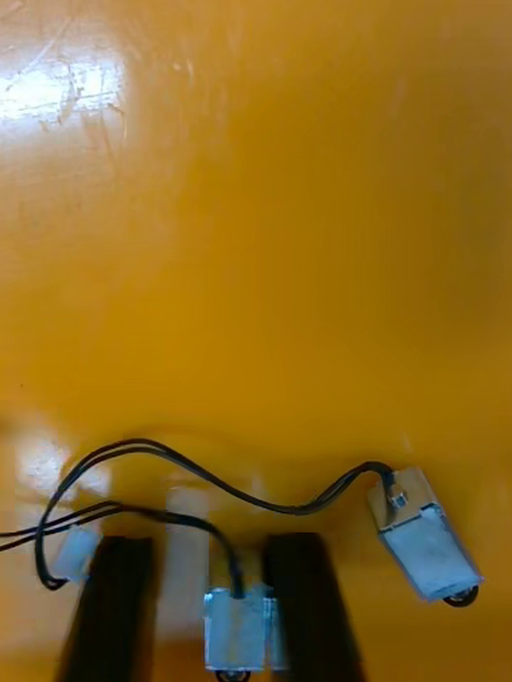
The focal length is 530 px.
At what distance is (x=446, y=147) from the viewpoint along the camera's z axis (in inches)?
2.86

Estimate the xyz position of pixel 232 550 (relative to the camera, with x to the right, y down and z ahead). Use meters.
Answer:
(-0.004, 0.038, 0.100)

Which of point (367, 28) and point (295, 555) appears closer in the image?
point (367, 28)

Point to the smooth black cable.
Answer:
[151,444]

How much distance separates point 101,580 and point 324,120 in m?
0.080

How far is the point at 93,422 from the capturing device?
0.088 meters

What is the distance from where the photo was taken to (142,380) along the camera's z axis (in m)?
0.085

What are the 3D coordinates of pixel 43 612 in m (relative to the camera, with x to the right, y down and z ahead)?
(-0.043, 0.054, 0.106)

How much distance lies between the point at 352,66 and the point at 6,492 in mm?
89

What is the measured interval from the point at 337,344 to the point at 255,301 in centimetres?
1.5

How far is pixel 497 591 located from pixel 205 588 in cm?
5.6

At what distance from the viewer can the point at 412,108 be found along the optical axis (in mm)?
70

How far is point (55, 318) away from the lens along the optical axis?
80 mm

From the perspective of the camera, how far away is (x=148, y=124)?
0.070 metres

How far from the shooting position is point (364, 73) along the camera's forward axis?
68mm

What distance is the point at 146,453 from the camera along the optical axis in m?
0.091

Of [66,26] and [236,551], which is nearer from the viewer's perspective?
[66,26]
